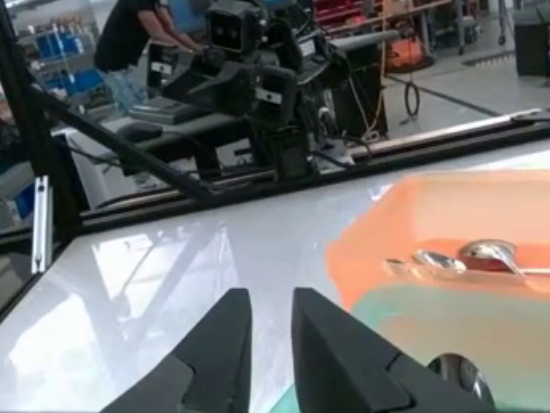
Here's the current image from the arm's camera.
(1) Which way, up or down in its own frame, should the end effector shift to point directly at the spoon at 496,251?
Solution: Go down.
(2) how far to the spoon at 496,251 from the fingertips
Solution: Something like 388 millimeters.
